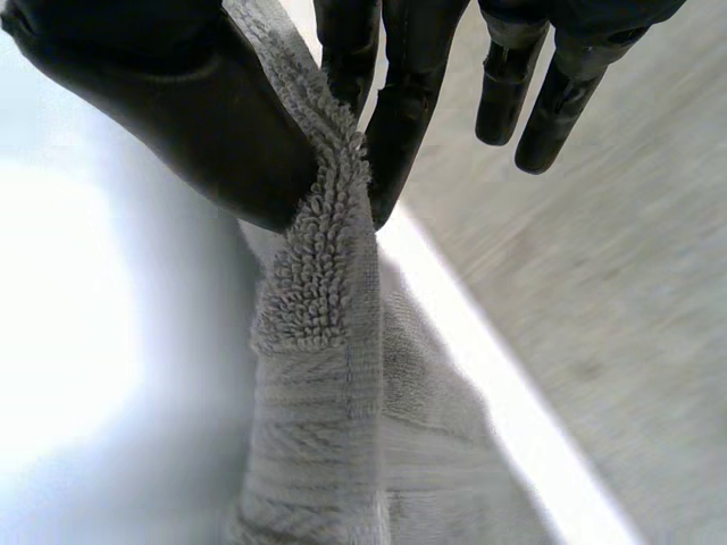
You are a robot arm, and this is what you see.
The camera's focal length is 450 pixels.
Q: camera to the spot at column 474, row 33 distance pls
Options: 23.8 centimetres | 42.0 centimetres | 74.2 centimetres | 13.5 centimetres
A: 74.2 centimetres
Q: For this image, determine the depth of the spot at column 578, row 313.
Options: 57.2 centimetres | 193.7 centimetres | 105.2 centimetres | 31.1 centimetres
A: 57.2 centimetres
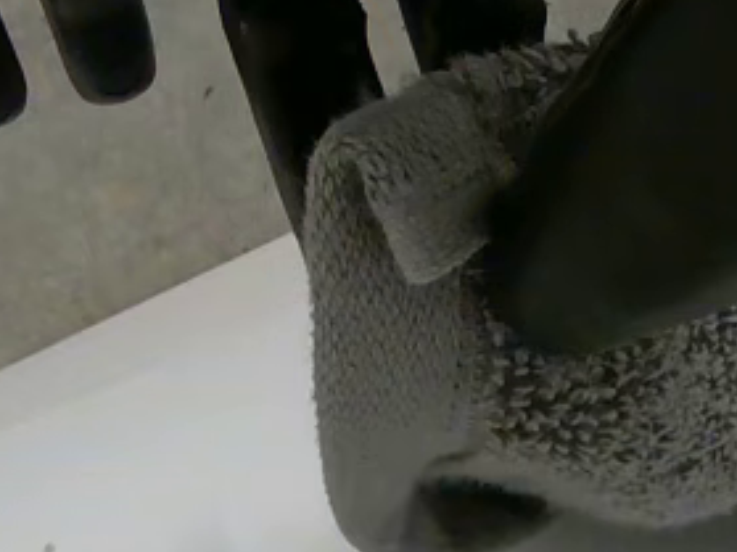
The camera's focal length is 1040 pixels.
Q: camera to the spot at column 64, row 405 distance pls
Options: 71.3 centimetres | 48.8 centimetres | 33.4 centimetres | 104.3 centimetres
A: 48.8 centimetres
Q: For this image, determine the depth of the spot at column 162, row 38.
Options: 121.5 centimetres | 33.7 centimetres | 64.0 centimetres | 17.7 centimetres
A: 64.0 centimetres
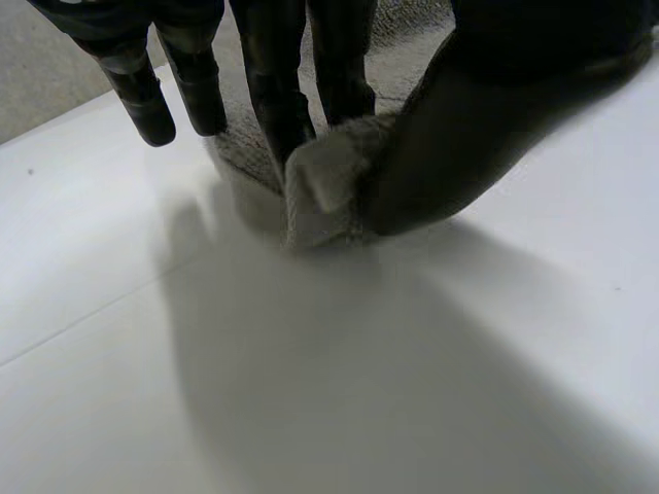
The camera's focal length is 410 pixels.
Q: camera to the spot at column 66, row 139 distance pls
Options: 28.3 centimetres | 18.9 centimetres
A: 28.3 centimetres
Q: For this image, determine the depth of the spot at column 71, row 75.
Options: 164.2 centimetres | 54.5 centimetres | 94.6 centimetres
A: 54.5 centimetres
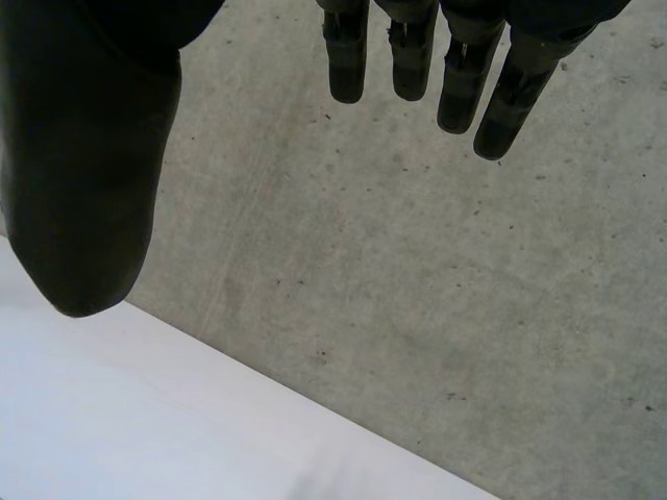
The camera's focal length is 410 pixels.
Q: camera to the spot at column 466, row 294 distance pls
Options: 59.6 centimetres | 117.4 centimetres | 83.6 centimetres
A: 59.6 centimetres
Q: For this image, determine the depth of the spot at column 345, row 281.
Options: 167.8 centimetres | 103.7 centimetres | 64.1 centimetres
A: 64.1 centimetres
